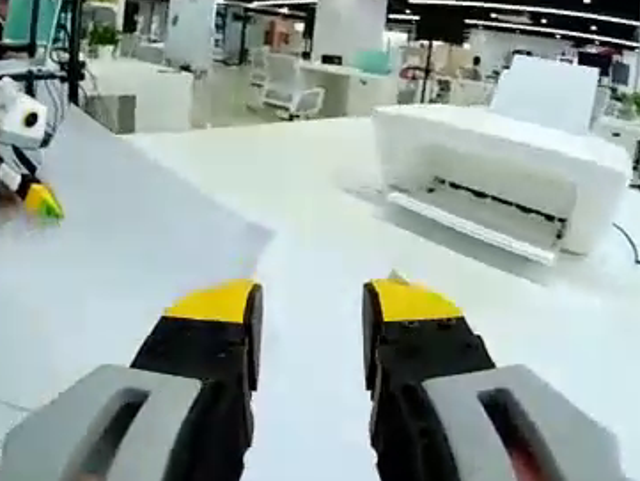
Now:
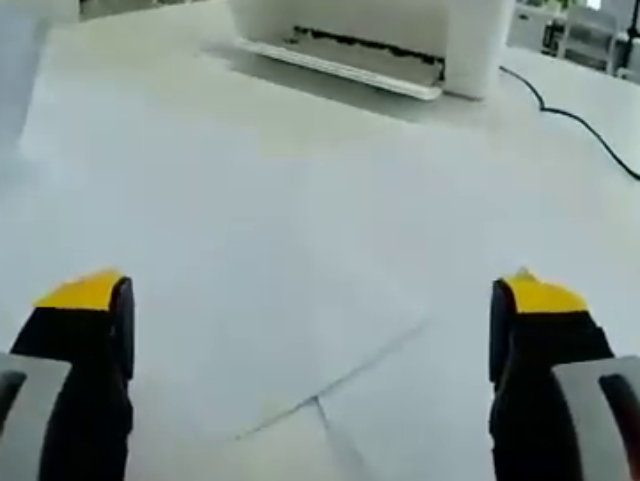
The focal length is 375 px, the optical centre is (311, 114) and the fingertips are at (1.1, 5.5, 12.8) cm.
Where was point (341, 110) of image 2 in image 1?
[474, 269]
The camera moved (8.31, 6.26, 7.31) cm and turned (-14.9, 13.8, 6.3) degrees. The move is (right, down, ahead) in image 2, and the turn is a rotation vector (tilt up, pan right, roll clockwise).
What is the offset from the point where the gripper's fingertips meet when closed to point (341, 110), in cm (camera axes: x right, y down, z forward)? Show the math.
Match in image 1: (474, 269)
Lens distortion: too large to triangulate
Depth ≈ 38.4 cm
Right of the camera = (x - centre x) · depth / focal length = (341 - 311) · 38.4 / 375 = 3.1 cm
Down from the camera = (y - centre y) · depth / focal length = (110 - 114) · 38.4 / 375 = -0.4 cm
Offset = (right, down, depth) - fingertips = (3.1, -0.4, 38.4) - (1.1, 5.5, 12.8) = (2.0, -5.9, 25.6) cm
Between the fingers? no
